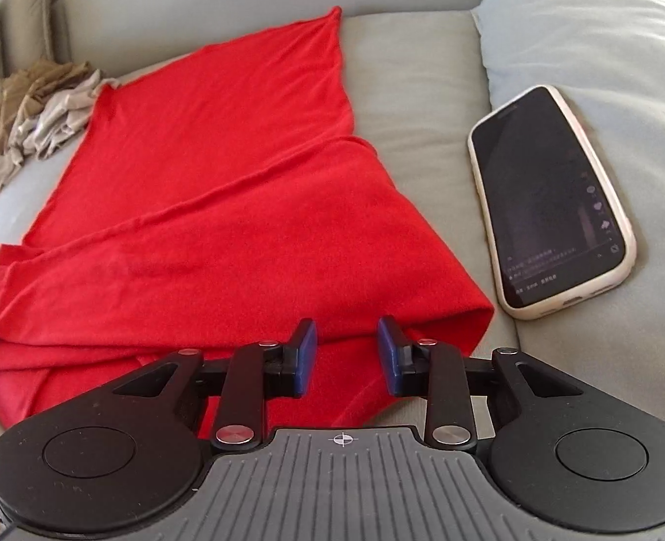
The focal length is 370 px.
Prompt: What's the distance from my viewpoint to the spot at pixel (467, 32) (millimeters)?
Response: 342mm

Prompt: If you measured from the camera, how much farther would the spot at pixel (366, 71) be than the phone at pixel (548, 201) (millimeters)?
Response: 145mm

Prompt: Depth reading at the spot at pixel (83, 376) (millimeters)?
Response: 191mm

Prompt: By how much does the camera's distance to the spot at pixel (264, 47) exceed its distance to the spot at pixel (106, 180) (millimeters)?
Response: 67mm

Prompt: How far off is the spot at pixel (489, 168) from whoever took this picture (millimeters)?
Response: 226mm

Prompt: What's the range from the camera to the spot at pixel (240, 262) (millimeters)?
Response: 206mm

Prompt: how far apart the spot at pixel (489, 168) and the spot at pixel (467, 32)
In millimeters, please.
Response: 242mm

